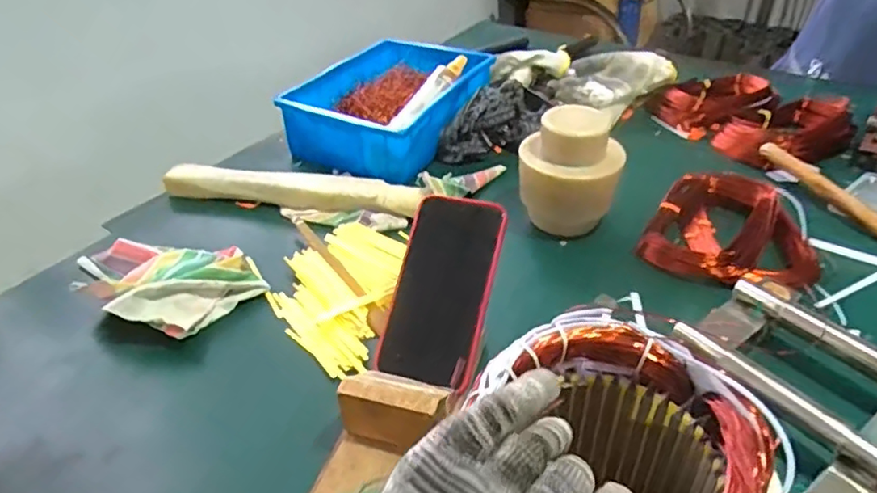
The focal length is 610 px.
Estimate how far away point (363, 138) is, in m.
0.832
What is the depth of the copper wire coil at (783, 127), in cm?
83.4
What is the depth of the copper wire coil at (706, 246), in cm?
64.5
